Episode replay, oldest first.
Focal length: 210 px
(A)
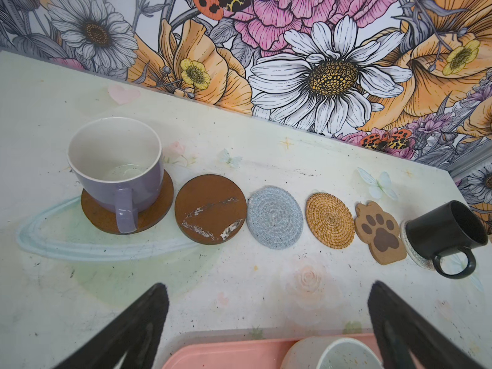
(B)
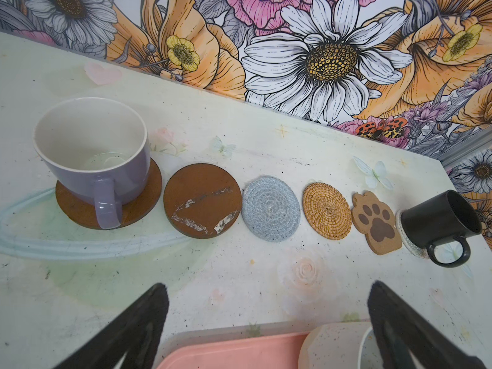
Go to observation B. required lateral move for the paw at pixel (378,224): right
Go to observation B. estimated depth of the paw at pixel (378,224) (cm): 42
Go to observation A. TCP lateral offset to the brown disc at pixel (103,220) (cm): left 21
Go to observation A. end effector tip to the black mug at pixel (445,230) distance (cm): 43
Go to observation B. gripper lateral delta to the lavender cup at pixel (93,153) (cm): left 22
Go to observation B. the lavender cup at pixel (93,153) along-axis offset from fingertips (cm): 18
